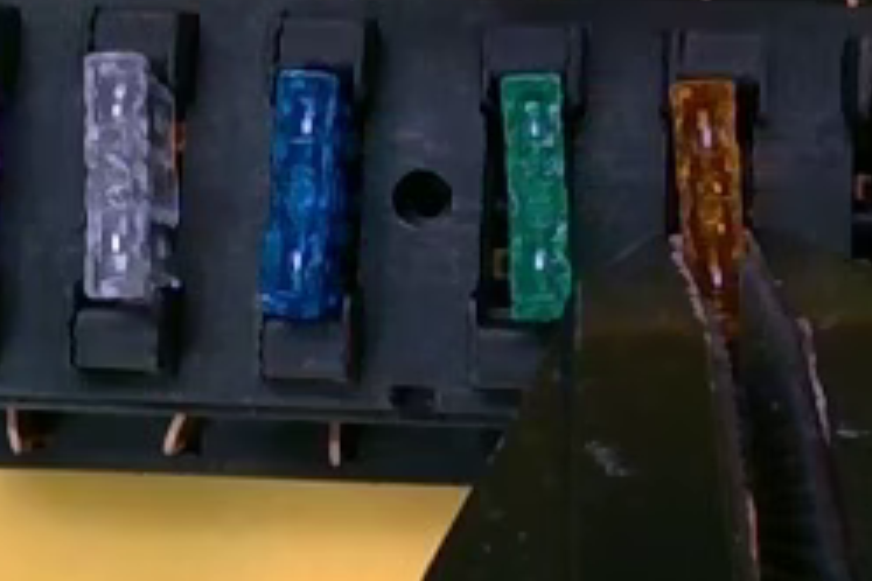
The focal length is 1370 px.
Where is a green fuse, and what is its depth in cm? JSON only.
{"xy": [541, 274], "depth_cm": 10.6}
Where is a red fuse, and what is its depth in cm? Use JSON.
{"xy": [705, 106], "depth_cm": 10.7}
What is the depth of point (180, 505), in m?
0.131
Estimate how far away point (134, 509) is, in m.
0.131
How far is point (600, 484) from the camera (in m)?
0.066
